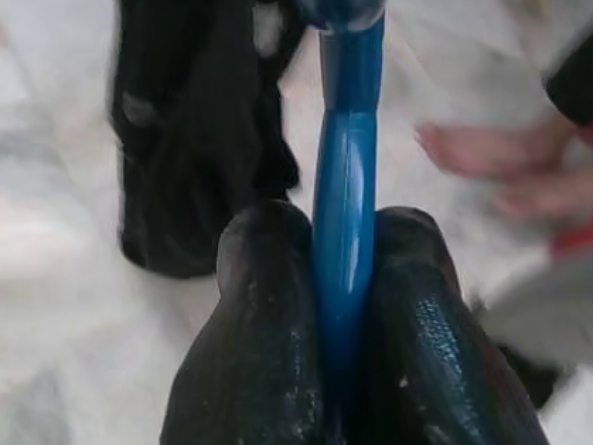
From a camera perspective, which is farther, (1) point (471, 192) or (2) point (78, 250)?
(1) point (471, 192)

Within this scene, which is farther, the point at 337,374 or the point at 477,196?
the point at 477,196

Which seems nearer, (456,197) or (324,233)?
(324,233)

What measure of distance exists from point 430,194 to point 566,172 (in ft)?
0.667

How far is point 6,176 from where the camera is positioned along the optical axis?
2.581 ft

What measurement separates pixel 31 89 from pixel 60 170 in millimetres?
144

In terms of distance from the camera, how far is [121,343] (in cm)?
73.2

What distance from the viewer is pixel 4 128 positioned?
0.812m

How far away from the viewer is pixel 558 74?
842mm

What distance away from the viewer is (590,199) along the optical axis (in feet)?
2.816

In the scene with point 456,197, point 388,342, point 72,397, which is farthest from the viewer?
point 456,197

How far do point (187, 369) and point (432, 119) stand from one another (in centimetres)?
94.3

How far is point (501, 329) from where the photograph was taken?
410mm

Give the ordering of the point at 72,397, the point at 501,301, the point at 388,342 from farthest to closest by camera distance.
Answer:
the point at 72,397 → the point at 501,301 → the point at 388,342

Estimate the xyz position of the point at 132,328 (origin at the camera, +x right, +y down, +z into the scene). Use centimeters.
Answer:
(-21.6, 13.8, 74.1)

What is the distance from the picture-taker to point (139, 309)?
751 mm

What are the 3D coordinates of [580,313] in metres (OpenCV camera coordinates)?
(0.166, 0.053, 0.336)

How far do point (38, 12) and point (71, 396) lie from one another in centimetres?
60.0

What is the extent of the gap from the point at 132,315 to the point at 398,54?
628mm

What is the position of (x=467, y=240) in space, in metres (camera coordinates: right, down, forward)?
(0.267, 0.027, 0.894)

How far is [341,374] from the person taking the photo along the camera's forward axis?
2.91 inches

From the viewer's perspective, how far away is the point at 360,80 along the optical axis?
3.07 inches

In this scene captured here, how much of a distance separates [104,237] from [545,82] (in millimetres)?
684
